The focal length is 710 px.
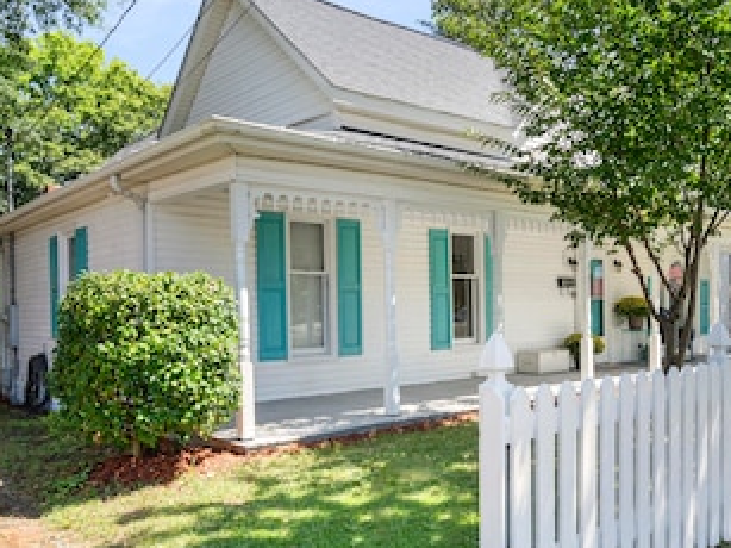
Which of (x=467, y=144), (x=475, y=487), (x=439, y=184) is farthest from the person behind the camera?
(x=467, y=144)

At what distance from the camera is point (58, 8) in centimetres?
1252

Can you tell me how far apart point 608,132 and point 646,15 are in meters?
0.92

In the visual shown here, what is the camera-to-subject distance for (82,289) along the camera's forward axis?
6249mm

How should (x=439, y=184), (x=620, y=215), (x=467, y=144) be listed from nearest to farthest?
(x=620, y=215)
(x=439, y=184)
(x=467, y=144)

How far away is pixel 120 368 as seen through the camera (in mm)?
5706

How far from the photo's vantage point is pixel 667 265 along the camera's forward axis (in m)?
14.6

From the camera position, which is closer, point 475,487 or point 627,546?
point 627,546

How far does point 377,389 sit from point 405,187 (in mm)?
3265

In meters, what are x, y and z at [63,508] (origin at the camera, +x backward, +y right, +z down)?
(-5.44, -2.32, 1.82)

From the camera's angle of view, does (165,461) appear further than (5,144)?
No

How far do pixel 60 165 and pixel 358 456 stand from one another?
76.9 ft

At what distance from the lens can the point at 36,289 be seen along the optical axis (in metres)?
12.0

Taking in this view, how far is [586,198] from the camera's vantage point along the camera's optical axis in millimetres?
6791

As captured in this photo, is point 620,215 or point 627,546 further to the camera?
point 620,215

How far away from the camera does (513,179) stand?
324 inches

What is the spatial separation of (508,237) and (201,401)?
7.36 meters

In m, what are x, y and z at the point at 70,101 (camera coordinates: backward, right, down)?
(-27.98, -11.22, -6.50)

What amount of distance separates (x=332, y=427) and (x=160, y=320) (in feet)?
7.27

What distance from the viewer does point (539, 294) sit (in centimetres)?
1253

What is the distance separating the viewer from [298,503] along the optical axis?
513cm

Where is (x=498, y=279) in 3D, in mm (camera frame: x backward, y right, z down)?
(-9034, 1717, 95)

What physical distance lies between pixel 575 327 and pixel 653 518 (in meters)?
9.92
